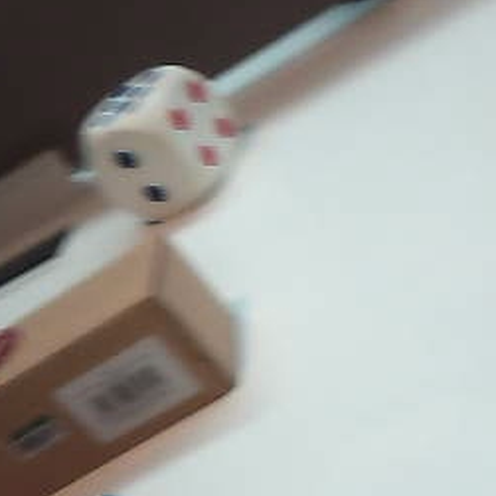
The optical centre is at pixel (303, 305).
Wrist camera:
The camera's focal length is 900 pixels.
Hey, could you tell me where the white die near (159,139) sits relative to the gripper camera? Give me x, y, z in cm, with the axes defined as x right, y forward, z up. (-9.8, 60.8, 11.2)
